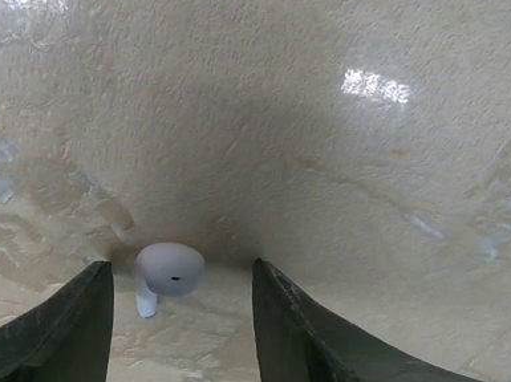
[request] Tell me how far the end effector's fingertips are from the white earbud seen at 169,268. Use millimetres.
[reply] About 5 mm from the white earbud seen at 169,268.
